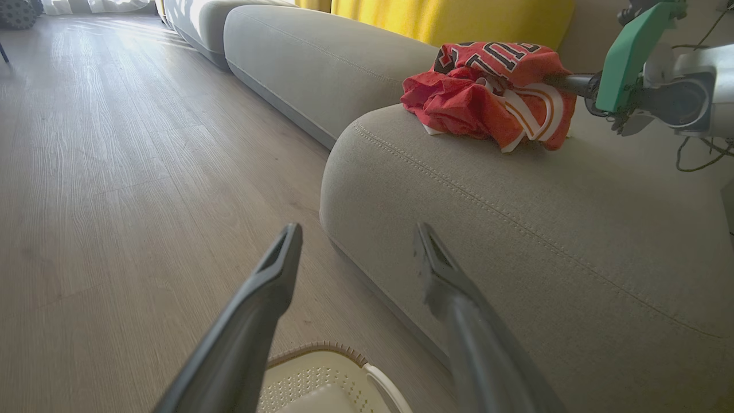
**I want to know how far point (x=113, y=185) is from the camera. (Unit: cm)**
73.6 cm.

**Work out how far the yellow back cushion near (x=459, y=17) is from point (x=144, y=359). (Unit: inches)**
52.7 in.

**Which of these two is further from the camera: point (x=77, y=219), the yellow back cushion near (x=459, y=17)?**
The yellow back cushion near (x=459, y=17).

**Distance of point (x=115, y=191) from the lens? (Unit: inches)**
28.4 in.

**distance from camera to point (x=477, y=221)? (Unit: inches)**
13.1 in.

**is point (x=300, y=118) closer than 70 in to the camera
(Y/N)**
Y.

